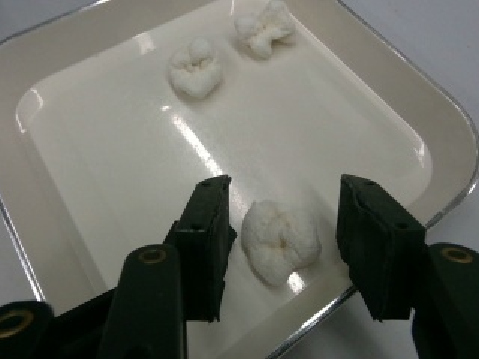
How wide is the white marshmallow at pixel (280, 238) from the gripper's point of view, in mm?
24 millimeters

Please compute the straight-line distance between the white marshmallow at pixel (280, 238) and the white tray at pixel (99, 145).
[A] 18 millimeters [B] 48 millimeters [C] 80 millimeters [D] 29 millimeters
[C] 80 millimeters

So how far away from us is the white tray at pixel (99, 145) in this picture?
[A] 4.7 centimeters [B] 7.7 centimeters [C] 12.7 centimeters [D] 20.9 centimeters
[C] 12.7 centimeters

